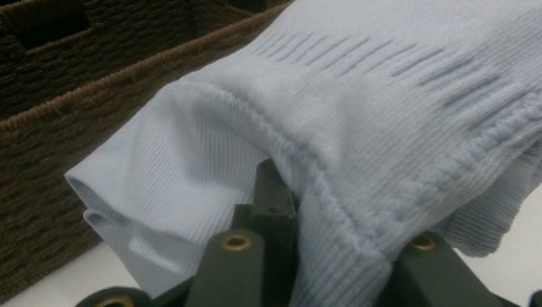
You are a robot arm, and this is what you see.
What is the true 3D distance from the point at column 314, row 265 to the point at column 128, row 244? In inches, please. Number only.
3.5
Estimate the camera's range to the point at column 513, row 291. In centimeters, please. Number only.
22.7
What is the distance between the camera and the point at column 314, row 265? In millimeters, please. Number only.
74
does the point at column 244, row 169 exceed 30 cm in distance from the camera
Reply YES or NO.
NO
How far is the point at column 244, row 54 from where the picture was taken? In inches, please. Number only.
5.2
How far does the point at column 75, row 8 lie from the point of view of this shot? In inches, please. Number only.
16.9
